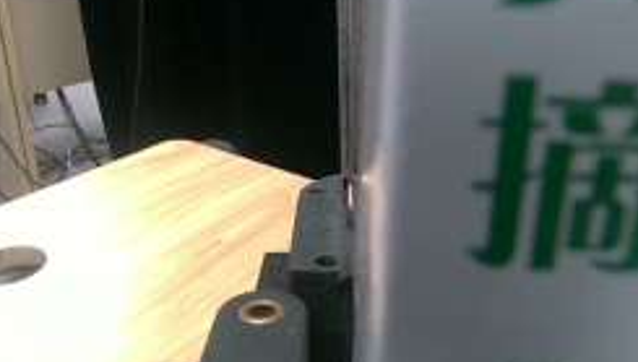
The photo places the surface at (233, 360) at a depth of 67 mm.
The extra depth of the surface at (243, 204) over the surface at (584, 358) is 459 mm.
The actual distance between the surface at (66, 74) and the surface at (584, 358) is close to 1790 mm.
Judging by eye, the surface at (170, 113) is 1588 mm from the camera.
As the crow flies, the surface at (69, 321) to the surface at (170, 113) is 1287 mm.
The distance from the camera to the surface at (66, 74) comes out to 1642 mm.
